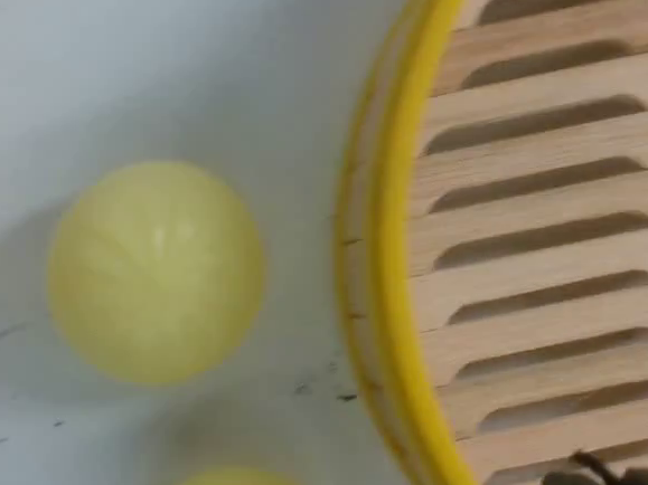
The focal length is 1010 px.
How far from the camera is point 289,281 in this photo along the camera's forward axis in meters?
0.27

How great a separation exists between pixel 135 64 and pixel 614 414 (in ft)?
0.49

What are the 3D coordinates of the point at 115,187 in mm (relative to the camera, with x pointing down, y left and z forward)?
(-13, 49, 237)

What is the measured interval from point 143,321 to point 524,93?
0.10 meters

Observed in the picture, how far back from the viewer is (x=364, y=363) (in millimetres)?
263

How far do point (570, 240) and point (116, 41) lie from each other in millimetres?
128

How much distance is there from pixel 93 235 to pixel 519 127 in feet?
0.34

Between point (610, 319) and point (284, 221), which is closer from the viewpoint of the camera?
point (610, 319)

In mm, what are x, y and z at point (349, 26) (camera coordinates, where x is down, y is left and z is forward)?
(-58, -7, 279)

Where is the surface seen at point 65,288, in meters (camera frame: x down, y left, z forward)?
(0.011, 0.061, 0.233)

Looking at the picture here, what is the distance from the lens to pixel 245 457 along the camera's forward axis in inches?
10.59

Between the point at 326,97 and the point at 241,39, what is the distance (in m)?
0.03

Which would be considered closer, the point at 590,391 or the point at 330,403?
the point at 590,391

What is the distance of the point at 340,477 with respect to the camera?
27.3cm

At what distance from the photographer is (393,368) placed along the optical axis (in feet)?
0.71

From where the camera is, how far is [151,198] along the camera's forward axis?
0.23m

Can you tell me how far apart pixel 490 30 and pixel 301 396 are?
0.11 m

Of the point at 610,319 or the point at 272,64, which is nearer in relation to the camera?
the point at 610,319

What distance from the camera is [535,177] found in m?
0.25

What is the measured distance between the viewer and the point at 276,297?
27.3cm

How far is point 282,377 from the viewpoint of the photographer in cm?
27.2
